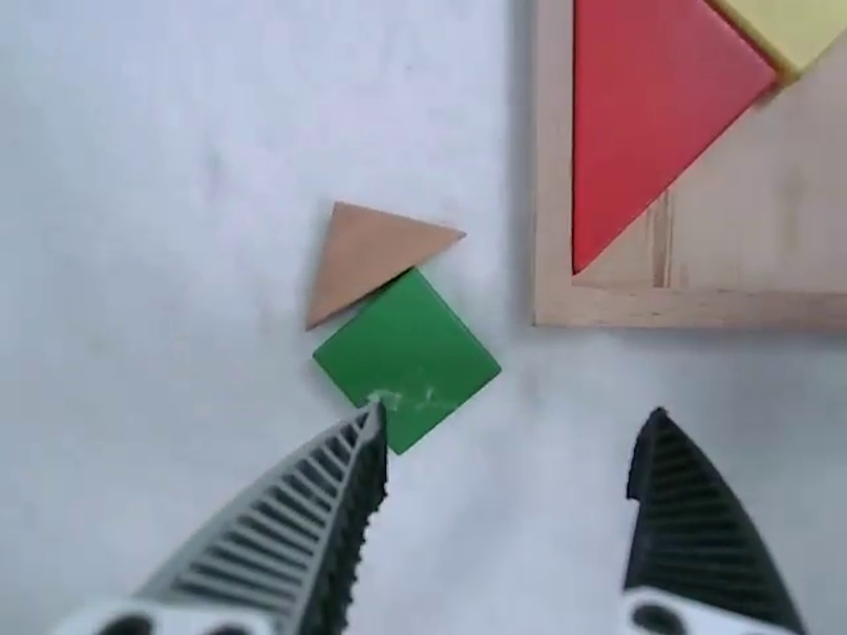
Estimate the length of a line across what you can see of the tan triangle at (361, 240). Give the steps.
Actual span ≈ 2.3 cm
Edges: (339, 202), (386, 282)
Span in pixels = √((386 - 339)² + (282 - 202)²) = 93 px
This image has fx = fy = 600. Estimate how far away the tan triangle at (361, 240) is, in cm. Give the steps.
Depth = focal length · actual span / span in pixels = 600 · 2.3 / 93 = 14.8 cm
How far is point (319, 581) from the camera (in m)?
0.08
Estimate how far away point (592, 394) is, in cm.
15.4
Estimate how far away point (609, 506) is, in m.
0.15
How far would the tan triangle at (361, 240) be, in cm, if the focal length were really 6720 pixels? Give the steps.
Depth = focal length · actual span / span in pixels = 6720 · 2.3 / 93 = 166.2 cm
